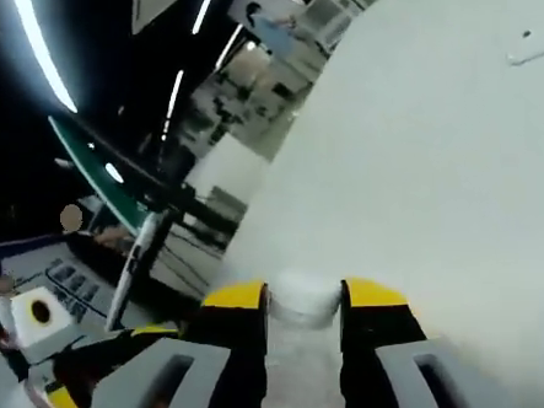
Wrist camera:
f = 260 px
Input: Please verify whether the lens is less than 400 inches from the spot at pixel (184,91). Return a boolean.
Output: true
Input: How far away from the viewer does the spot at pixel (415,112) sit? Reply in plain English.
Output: It's about 8.8 inches away.
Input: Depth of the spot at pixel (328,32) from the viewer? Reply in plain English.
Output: Roughly 88.3 inches.
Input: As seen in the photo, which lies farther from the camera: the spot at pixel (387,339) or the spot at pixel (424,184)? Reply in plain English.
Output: Probably the spot at pixel (424,184).
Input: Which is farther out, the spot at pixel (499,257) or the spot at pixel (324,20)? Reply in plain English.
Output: The spot at pixel (324,20) is further.
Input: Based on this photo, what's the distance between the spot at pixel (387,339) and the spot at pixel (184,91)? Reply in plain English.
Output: The distance is about 213.1 inches.
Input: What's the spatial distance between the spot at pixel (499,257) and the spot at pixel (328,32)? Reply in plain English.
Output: I get 112.0 inches.
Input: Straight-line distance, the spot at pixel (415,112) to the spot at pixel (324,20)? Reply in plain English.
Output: 104.2 inches or so.
